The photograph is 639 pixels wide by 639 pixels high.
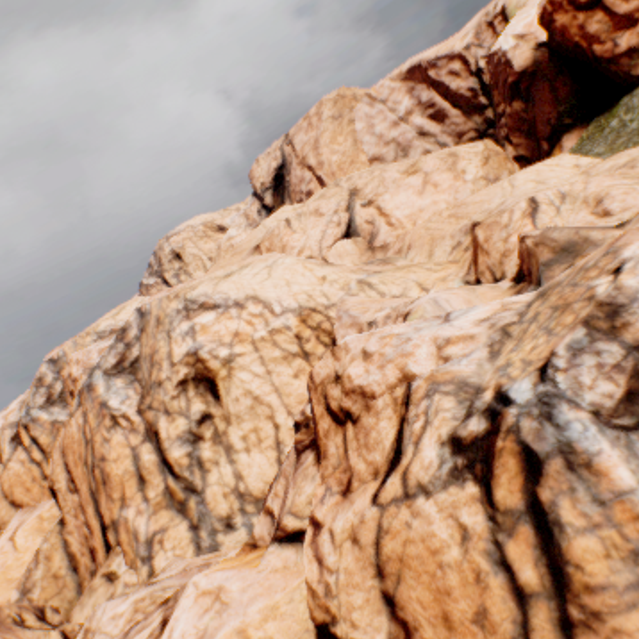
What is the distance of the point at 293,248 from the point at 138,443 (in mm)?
21394

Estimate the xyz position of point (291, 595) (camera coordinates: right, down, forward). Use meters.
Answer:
(-0.68, 6.75, 14.57)

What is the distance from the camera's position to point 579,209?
22031mm

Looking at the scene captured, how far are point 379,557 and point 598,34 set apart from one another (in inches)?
1826

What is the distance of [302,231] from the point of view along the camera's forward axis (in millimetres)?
45395

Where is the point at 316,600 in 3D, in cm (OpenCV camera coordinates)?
(-5, 536, 1136)

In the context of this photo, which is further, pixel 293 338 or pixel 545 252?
pixel 293 338

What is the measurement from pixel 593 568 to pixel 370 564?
4.27 metres

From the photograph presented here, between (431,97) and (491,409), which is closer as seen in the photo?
(491,409)

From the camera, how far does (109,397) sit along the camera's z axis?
30.0 m

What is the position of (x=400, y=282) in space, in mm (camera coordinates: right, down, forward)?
(3952, -1873, 27646)

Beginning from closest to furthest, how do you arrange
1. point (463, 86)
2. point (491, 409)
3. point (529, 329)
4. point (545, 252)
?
point (491, 409), point (529, 329), point (545, 252), point (463, 86)

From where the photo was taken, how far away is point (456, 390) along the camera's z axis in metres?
10.0

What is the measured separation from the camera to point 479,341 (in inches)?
428

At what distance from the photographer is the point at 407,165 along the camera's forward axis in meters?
43.4

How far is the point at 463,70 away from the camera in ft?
215

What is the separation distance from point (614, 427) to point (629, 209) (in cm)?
1570

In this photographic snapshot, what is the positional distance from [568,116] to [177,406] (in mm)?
40611

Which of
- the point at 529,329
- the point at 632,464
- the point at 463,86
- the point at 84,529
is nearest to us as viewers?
the point at 632,464

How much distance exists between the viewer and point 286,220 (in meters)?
46.0

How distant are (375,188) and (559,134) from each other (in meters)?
18.0

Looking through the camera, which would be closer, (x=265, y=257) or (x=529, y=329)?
(x=529, y=329)

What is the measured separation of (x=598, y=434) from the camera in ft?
24.5
